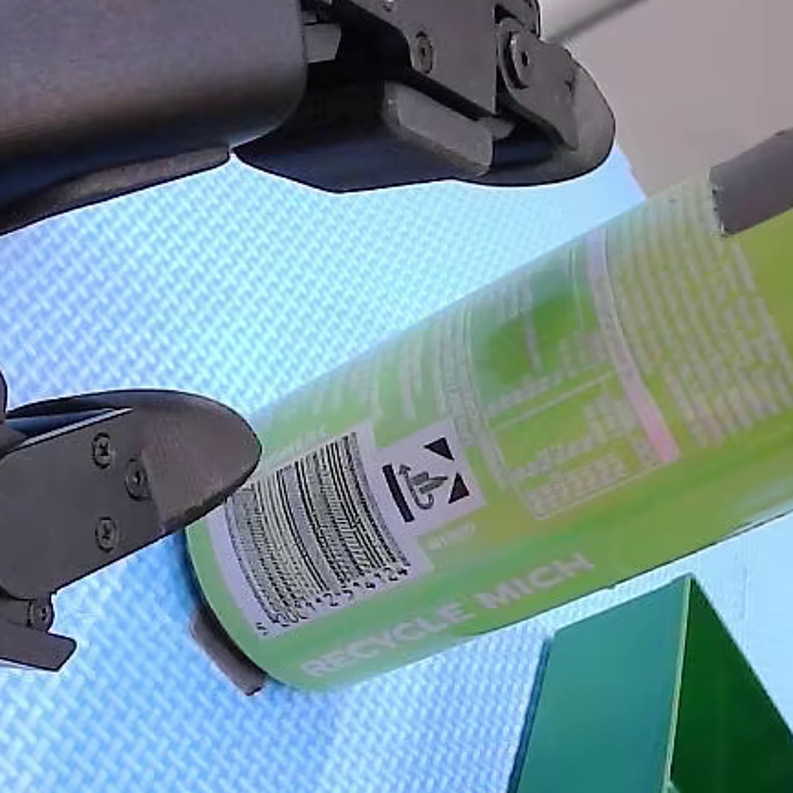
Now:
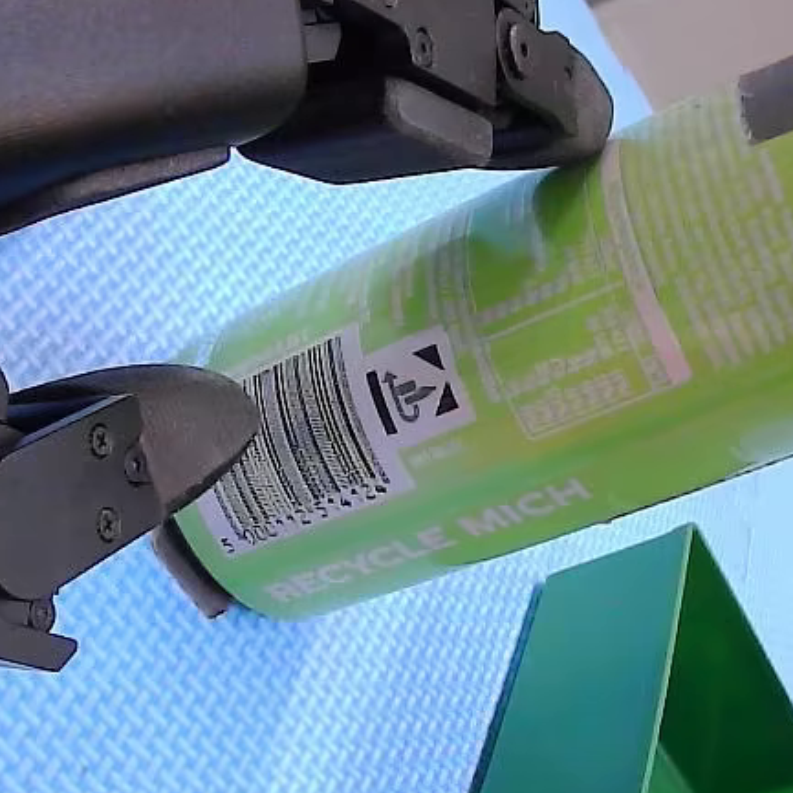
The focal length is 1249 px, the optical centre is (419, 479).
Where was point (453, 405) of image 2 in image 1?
[464, 492]
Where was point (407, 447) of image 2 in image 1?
[424, 533]
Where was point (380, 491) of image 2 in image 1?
[401, 574]
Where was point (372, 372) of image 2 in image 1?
[388, 465]
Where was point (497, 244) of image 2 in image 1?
[495, 341]
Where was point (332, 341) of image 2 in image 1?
[348, 438]
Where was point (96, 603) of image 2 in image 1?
[143, 690]
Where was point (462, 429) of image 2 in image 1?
[474, 514]
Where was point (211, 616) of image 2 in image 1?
[249, 693]
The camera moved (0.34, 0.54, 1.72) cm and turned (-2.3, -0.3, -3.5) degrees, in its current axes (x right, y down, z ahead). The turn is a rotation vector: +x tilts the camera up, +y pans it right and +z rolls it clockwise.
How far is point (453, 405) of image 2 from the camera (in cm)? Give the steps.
Match in image 1: (464, 492)
Lens distortion: small
Corrected for the turn = (464, 492) rotated by (2.3, 0.3, 3.5) degrees = (471, 445)
Disparity in y = 445 - 405 = 40 px
Pixels from centre = 445 - 479 = -34 px
Depth = (focal length * move down - pixels from centre * move ahead) / disparity = (1249 * 0.54 - (-34) * 1.72) / 40 = (674.46 - (-58.48)) / 40 = 732.94 / 40 = 18.3 cm
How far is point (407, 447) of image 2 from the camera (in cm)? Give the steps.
Match in image 1: (424, 533)
Lens distortion: small
Corrected for the turn = (424, 533) rotated by (2.3, 0.3, 3.5) degrees = (429, 483)
Disparity in y = 483 - 447 = 36 px
Pixels from centre = 483 - 479 = 4 px
Depth = (focal length * move down - pixels from centre * move ahead) / disparity = (1249 * 0.54 - 4 * 1.72) / 36 = (674.46 - 6.88) / 36 = 667.58 / 36 = 18.5 cm
